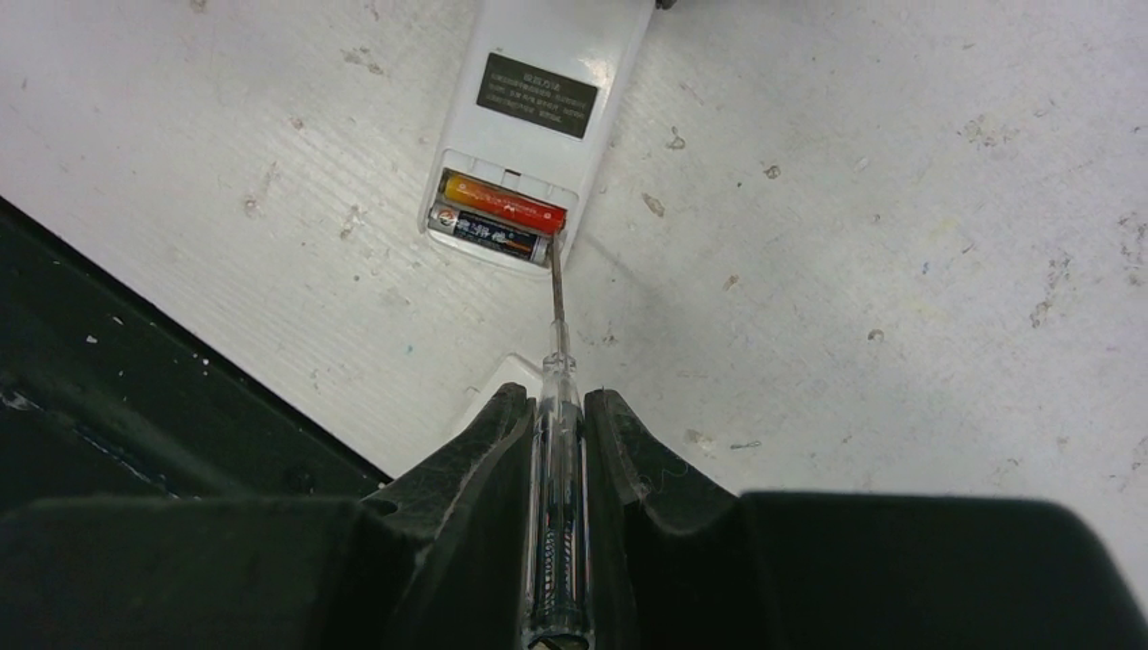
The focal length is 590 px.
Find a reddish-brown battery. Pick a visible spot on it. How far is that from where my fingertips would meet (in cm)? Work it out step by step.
Where the fingertips would meet: pixel (557, 396), depth ≈ 14.9 cm
Reddish-brown battery: pixel (475, 195), depth ≈ 20.2 cm
Ahead = object depth - fingertip depth = 20.2 - 14.9 = 5.3 cm
Right of the fingertips ≈ -2.9 cm
Down from the fingertips ≈ -6.2 cm
Total distance = sqrt(ahead^2 + right^2 + down^2) = sqrt(5.3^2 + (-2.9)^2 + (-6.2)^2) = 8.7 cm
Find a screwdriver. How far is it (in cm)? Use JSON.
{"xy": [555, 622], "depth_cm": 9.2}
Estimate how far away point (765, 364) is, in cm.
23.5
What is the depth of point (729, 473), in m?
0.248
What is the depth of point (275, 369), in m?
0.237
